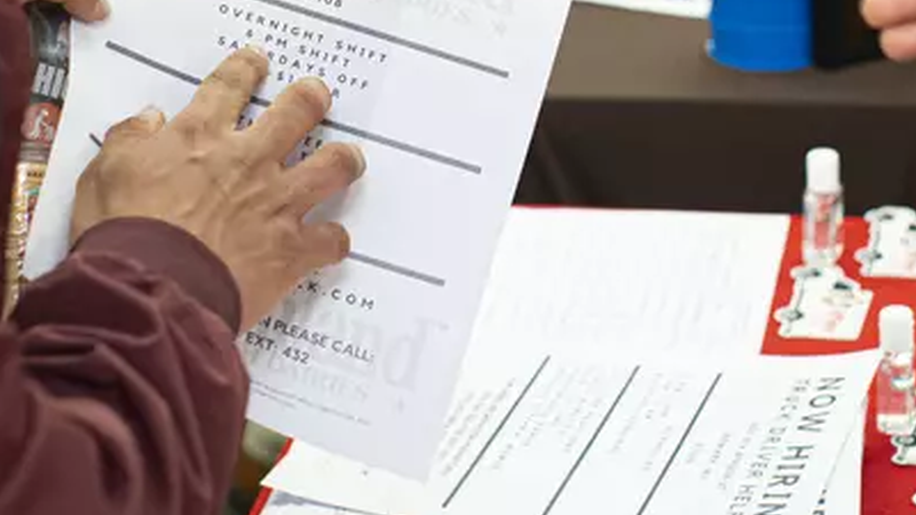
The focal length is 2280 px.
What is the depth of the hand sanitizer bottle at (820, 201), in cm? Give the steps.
Edge pixels: (824, 147), (821, 271)
Real size ≈ 8.5 cm
Size in pixels = sqrt((824 - 821)^2 + (271 - 147)^2) = 124 px
Distance = focal length * real size / size in pixels = 2280 * 8.5 / 124 = 156.3 cm
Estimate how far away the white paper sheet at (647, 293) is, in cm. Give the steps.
Edge pixels: (487, 281), (775, 287)
Real size ≈ 19.4 cm
Size in pixels = sqrt((775 - 487)^2 + (287 - 281)^2) = 288 px
Distance = focal length * real size / size in pixels = 2280 * 19.4 / 288 = 153.6 cm
